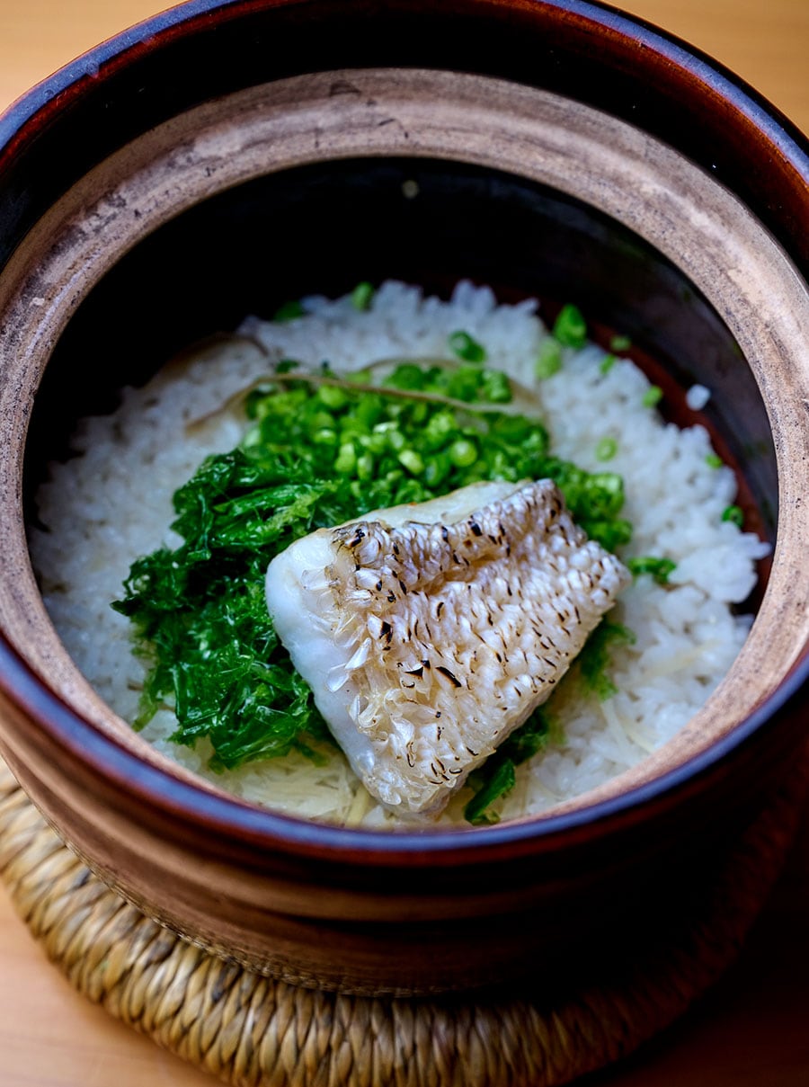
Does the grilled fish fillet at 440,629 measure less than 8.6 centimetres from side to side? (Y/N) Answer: Y
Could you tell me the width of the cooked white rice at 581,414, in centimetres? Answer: 15.7 centimetres
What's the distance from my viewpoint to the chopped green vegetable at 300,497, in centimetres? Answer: 37.7 centimetres
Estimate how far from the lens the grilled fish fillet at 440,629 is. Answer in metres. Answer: 0.353 metres
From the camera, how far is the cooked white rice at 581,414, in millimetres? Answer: 418 millimetres
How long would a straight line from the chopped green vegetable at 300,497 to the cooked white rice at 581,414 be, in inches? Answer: 3.0 inches
